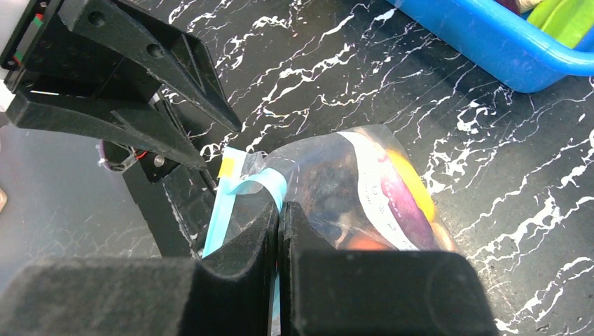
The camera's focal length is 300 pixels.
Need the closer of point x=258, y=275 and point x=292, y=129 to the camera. point x=258, y=275
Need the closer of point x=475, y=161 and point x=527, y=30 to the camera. point x=527, y=30
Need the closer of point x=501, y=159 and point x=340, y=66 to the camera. point x=501, y=159
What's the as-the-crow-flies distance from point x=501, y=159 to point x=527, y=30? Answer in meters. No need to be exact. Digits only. 0.15
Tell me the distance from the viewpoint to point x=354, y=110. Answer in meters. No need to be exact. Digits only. 0.41
